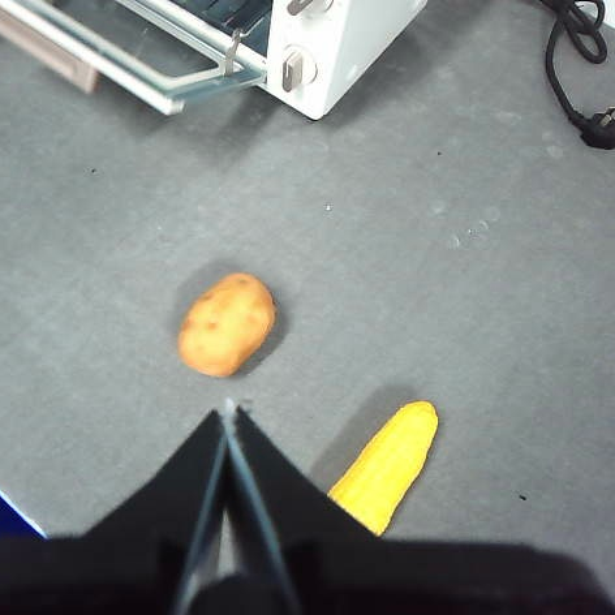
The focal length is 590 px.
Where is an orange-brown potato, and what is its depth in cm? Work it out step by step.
Pixel: (227, 323)
Opposite edges: (187, 365), (266, 285)
Apparent size = sqrt((266 - 187)^2 + (365 - 285)^2) = 112 px
Physical size: about 9.0 cm
Depth = focal length * physical size / apparent size = 590 * 9.0 / 112 = 47.4 cm
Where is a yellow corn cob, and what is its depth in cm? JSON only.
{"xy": [386, 467], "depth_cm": 42.0}
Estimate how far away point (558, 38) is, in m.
0.654
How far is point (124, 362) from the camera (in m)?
0.485
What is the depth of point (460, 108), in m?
0.613
